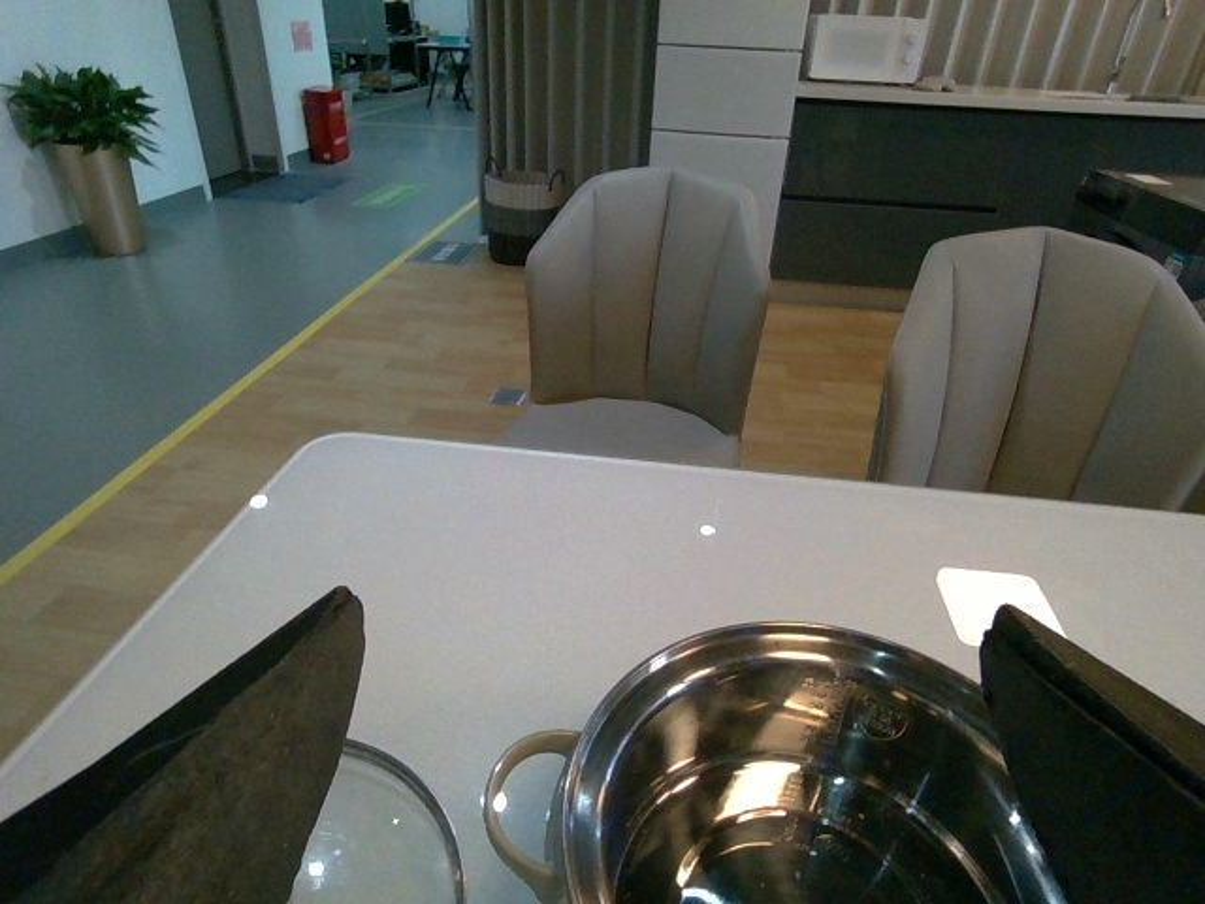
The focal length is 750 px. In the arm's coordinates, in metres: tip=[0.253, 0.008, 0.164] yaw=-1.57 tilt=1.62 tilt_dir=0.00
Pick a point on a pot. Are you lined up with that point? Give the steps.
Pot: at (829, 707)
Going straight down, the gripper lands: below the image
Error right in the image ≈ 0.117 m
Error up in the image ≈ 0.205 m
Image right, in the arm's axes = (cos(yaw), sin(yaw)) = (cos(-1.57), sin(-1.57)) = (0.001, -1.000)
Image up, in the arm's axes = (-sin(yaw), cos(yaw)) = (1.000, 0.001)
Move = error right × image right + error up × image up = 0.117 × (0.001, -1.000) + 0.205 × (1.000, 0.001) = (0.205, -0.117) m
Goal = tip + move = (0.253, 0.008) + (0.205, -0.117) = (0.458, -0.109) m
Distance to move = √(0.205² + (-0.117)²) = 0.236 m
Lined up (within 0.02 m)? 0.236 ≥ 0.02, so no
